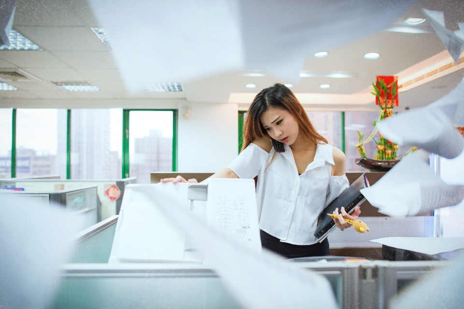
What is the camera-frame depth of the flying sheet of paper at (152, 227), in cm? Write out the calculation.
Edge pixels: (151, 183), (151, 261)
Real size across the line of sight ≈ 13.0 cm
Size in pixels = 261 - 183 = 78 px
Focal length ≈ 260 px
Distance from the camera = focal length · real size / size in pixels = 260 · 13.0 / 78 = 43.3 cm
